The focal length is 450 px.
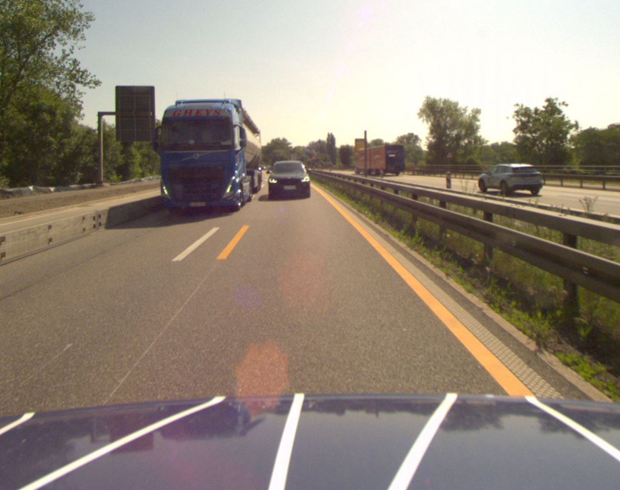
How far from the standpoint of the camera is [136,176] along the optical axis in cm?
4475

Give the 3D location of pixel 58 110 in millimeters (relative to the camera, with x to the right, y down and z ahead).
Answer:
(-17253, -9187, 29381)

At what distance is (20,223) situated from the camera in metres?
14.9

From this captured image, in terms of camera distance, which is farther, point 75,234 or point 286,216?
point 286,216

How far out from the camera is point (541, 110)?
4449 cm

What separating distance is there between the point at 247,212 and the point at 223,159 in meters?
2.50

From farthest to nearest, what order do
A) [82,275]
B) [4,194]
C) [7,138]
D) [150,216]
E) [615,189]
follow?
[7,138] → [615,189] → [4,194] → [150,216] → [82,275]

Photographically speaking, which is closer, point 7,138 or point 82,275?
point 82,275

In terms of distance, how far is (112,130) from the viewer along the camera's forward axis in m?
36.6

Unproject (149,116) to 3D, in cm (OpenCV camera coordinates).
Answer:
(-1240, -987, 3332)

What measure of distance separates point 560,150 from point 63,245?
43.5 m

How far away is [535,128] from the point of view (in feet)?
145

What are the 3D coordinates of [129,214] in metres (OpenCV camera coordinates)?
(-5.39, -0.94, 13.34)

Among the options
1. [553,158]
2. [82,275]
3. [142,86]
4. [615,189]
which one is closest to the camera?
[82,275]

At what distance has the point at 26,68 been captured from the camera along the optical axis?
101 ft

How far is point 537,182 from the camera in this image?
2144cm

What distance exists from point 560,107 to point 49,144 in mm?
46255

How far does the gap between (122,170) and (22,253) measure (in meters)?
39.1

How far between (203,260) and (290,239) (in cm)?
230

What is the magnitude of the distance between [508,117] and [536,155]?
5521 millimetres

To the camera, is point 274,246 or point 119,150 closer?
point 274,246

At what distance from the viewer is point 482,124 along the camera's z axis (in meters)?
61.3

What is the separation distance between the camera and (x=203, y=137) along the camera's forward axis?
14941 millimetres
